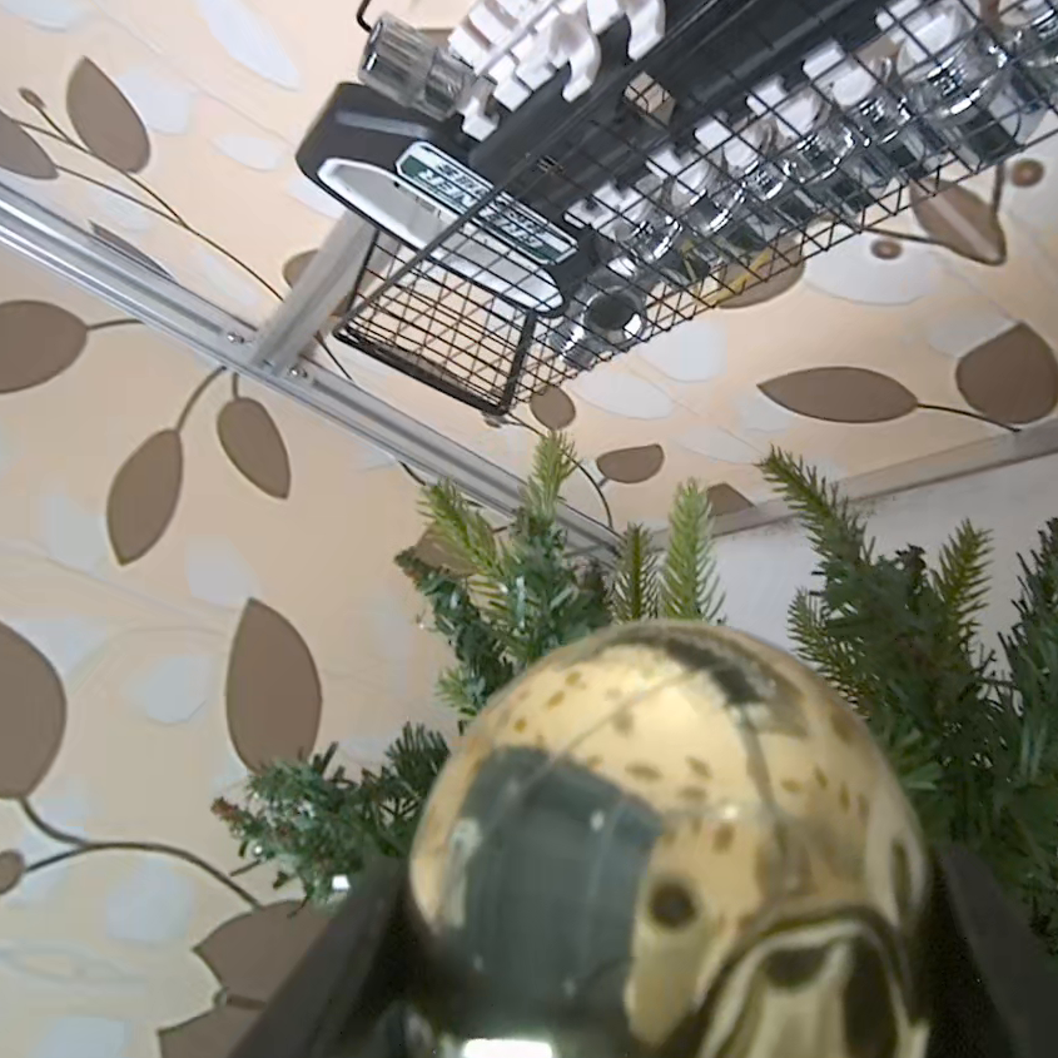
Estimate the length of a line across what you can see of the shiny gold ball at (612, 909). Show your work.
Actual span ≈ 4.9 cm
Edge pixels: (412, 909), (924, 909)
Span in the image = 924 - 412 = 512 px
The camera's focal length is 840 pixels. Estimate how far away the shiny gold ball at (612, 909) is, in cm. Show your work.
Distance from the camera = focal length · actual span / span in the image = 840 · 4.9 / 512 = 8.0 cm
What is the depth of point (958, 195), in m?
0.449
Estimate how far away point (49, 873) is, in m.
0.659
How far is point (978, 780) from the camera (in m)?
0.226
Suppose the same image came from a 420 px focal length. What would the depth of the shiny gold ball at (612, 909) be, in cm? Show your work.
Distance from the camera = focal length · actual span / span in the image = 420 · 4.9 / 512 = 4.0 cm
